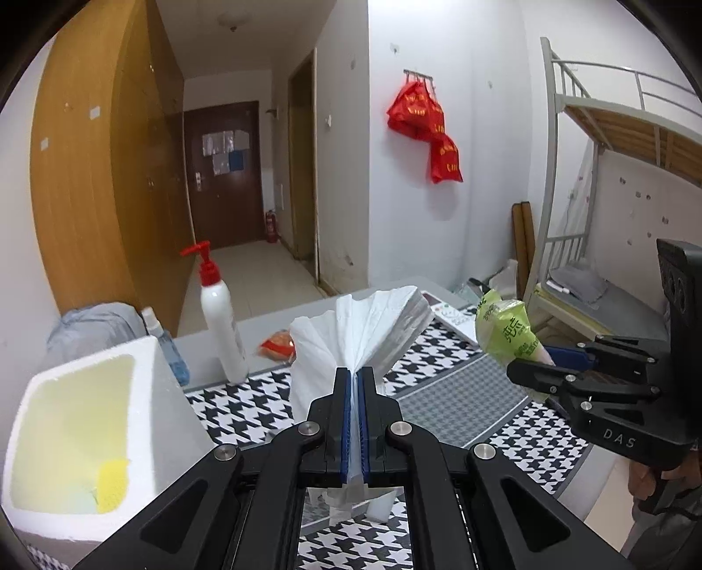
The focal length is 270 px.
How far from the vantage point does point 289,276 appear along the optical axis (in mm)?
2550

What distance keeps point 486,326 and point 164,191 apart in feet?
8.35

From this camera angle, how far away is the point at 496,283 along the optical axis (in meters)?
1.82

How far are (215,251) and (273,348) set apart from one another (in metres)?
3.56

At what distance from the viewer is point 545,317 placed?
5.140 ft

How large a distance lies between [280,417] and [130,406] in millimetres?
213

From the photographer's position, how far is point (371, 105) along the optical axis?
106.4cm

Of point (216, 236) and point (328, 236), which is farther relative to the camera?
point (216, 236)

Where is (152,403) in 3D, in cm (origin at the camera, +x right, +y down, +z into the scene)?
(-12.6, 6.2, 12.6)

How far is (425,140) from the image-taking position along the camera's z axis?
121.4cm

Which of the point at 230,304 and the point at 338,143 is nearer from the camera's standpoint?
the point at 230,304

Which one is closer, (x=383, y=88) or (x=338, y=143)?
(x=383, y=88)

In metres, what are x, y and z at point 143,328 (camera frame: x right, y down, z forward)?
(-1.080, 0.121, 1.079)

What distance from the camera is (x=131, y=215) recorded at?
1050 mm

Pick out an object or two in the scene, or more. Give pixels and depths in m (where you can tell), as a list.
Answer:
- yellow sponge (112,482)
- orange packet (277,343): 0.406 m
- small blue-labelled bottle (169,351): 0.319 m
- red-pump bottle (221,324): 0.308 m
- foam box (149,386): 0.137 m

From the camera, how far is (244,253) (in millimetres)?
3182

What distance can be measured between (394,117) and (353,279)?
1000 mm

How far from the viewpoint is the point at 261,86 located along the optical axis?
2.62 meters
